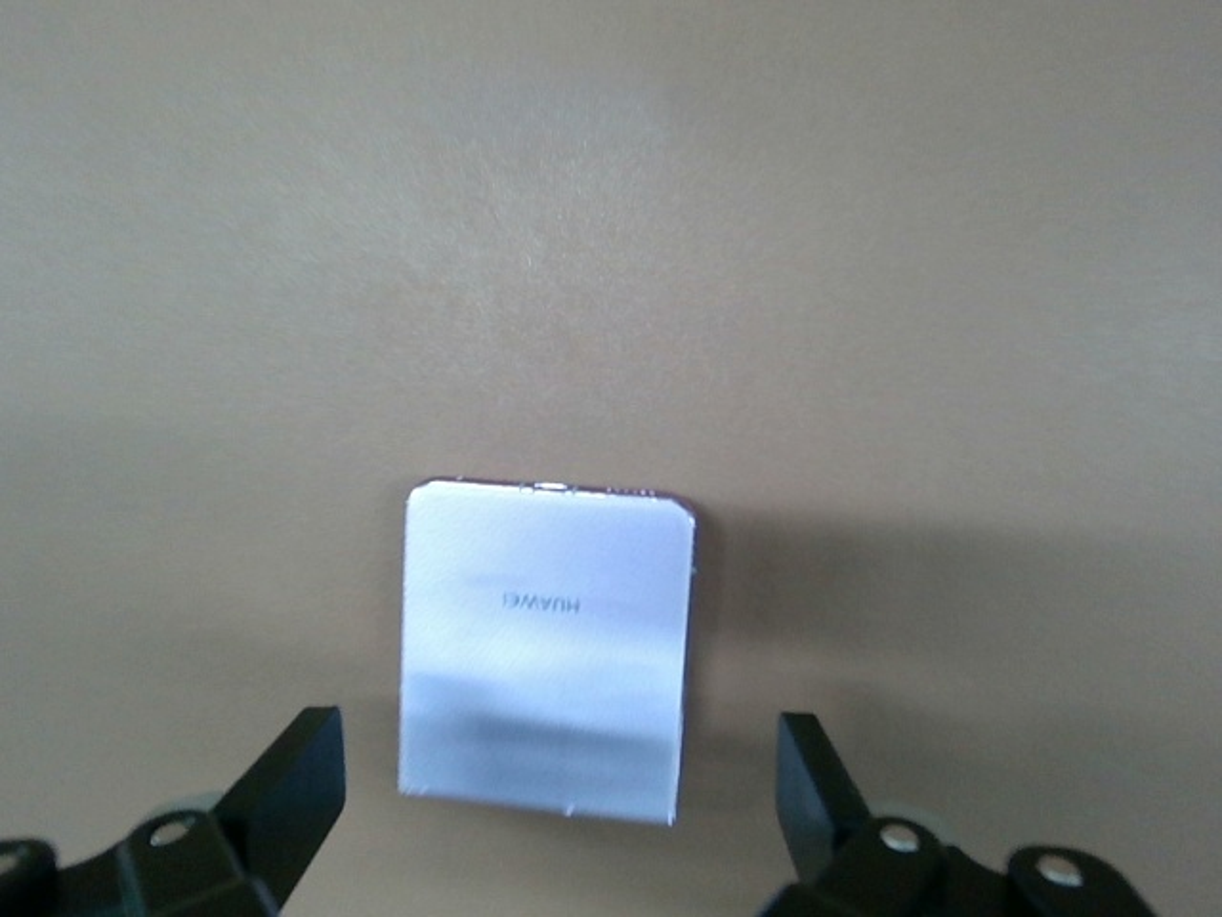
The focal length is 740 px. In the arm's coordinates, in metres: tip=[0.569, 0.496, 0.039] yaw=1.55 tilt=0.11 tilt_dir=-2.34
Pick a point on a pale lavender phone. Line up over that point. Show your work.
Pale lavender phone: pixel (547, 650)
Going straight down, the gripper lands at: (580, 690)
Offset right in the image ≈ -0.008 m
Offset up in the image ≈ 0.011 m
Image right, in the arm's axes = (cos(yaw), sin(yaw)) = (cos(1.55), sin(1.55)) = (0.021, 1.000)
Image up, in the arm's axes = (-sin(yaw), cos(yaw)) = (-1.000, 0.021)
Move = offset right * image right + offset up * image up = -0.008 * (0.021, 1.000) + 0.011 * (-1.000, 0.021) = (-0.011, -0.008) m
Target = tip + move = (0.569, 0.496) + (-0.011, -0.008) = (0.558, 0.488) m
Length of the move = sqrt((-0.011)^2 + (-0.008)^2) = 0.014 m
Lined up before the move (within 0.02 m)? 0.014 < 0.02, so yes
